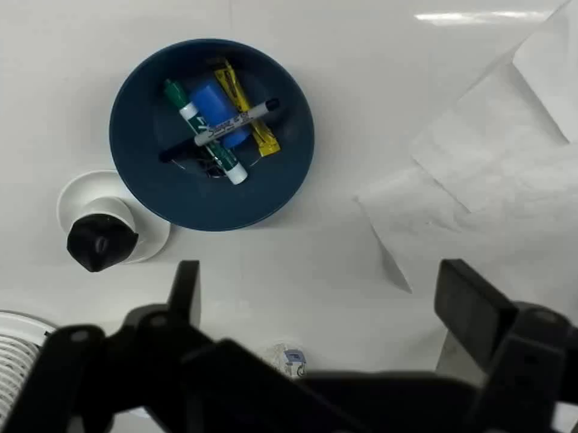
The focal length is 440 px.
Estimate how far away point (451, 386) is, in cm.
9.3
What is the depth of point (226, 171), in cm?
44.0
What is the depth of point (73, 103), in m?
0.428
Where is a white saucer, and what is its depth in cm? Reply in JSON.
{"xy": [97, 184], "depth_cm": 45.6}
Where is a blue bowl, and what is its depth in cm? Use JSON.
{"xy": [204, 203], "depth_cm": 44.6}
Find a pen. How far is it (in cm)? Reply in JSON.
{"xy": [271, 104], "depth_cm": 37.9}
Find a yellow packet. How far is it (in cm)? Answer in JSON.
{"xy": [266, 139], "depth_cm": 42.4}
